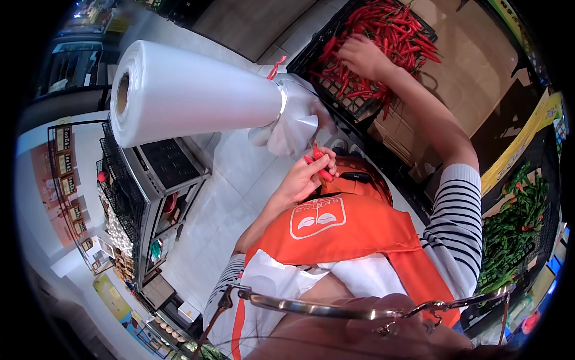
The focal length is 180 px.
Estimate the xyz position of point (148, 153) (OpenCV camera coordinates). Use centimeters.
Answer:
(-131.1, -24.5, 124.2)

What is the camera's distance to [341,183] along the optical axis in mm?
427

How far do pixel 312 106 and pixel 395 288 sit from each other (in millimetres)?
396

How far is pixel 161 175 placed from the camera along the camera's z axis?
47.94 inches

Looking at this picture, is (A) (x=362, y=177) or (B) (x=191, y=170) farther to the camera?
(B) (x=191, y=170)

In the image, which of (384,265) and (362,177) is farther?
(362,177)

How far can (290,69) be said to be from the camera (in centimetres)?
37.0

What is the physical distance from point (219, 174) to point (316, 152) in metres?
1.536

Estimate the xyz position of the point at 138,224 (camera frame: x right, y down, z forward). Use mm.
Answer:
(-1283, 355, 1069)

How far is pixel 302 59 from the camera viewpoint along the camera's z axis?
1.191 feet

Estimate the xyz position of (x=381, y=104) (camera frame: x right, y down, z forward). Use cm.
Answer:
(22.8, -20.1, 41.6)

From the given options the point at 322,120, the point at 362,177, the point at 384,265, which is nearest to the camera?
the point at 384,265

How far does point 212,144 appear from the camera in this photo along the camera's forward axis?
1.612 m

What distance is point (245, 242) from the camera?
15.24 inches

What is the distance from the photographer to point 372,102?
0.418m

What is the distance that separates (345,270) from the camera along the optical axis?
17.3 cm

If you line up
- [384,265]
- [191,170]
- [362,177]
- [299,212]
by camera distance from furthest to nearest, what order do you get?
1. [191,170]
2. [362,177]
3. [299,212]
4. [384,265]

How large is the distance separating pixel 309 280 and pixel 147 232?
5.581 ft

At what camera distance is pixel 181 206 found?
1.945m

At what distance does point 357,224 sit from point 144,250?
86.70 inches

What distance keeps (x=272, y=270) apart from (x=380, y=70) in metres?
0.389

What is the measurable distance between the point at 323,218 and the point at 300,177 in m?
0.095
